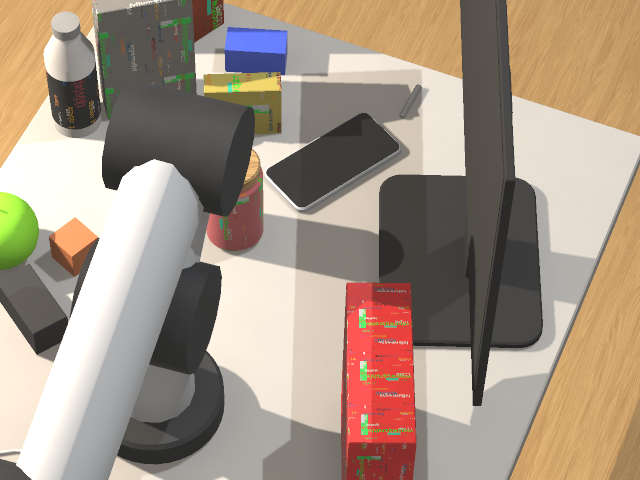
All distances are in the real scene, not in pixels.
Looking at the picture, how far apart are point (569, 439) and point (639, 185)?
1.629 ft

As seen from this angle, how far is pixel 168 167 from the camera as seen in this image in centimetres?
183.6

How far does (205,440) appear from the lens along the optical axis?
2017 mm

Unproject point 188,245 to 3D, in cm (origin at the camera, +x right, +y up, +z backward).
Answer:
(-11.9, -0.5, -184.5)

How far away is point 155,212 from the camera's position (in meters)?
1.820

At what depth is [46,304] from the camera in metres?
2.077

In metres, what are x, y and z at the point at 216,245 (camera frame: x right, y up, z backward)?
(-0.110, -0.006, -2.163)

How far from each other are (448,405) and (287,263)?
24.0cm

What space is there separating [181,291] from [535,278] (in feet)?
1.493

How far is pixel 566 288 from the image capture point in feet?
7.045

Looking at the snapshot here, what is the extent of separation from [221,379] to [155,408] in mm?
86

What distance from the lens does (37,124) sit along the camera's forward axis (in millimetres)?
2268

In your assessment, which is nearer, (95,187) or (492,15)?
(492,15)

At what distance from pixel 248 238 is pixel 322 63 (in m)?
0.280

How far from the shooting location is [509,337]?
2097mm

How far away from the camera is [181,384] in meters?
1.970

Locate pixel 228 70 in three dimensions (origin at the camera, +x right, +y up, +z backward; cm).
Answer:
(-10.4, 19.3, -231.7)

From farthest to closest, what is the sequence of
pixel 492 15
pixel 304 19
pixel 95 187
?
pixel 304 19
pixel 95 187
pixel 492 15

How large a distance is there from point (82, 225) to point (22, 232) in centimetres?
6.9

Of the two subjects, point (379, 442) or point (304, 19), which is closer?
point (379, 442)

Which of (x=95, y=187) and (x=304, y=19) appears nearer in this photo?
(x=95, y=187)

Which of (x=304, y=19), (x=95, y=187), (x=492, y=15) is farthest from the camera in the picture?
(x=304, y=19)

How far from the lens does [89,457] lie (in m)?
1.745
